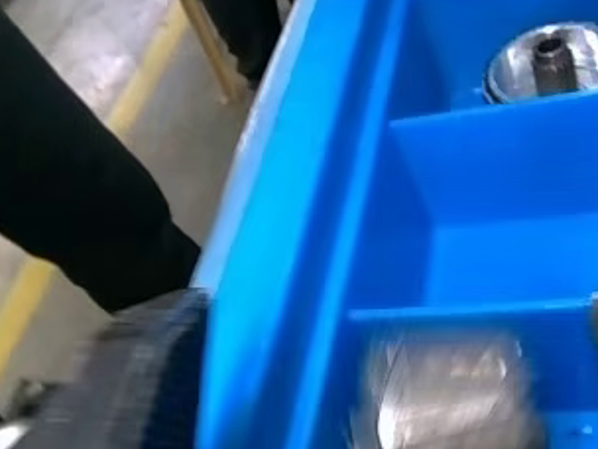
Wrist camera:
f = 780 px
Query: I'm wondering how far the blurred roller at pixel column 453, row 444 is from the spot at column 549, row 144. [cm]
Result: 7.4
Query: The blurred roller at pixel column 453, row 444 or the spot at column 549, row 144: which one is nearer the camera?
Result: blurred roller at pixel column 453, row 444
Query: For this photo, is the spot at column 36, row 103 or the spot at column 197, row 308 closer to the camera?
Result: spot at column 197, row 308
Query: Order the spot at column 333, row 438 and the spot at column 372, row 308 by distance to the camera: which is closest?
Result: spot at column 333, row 438
Query: Depth reading at the spot at column 75, row 444? [cm]
Result: 6.8
Query: Not the pixel distance, the real one: how far is the spot at column 372, row 308 from the spot at column 197, row 308? [cm]
Result: 6.0
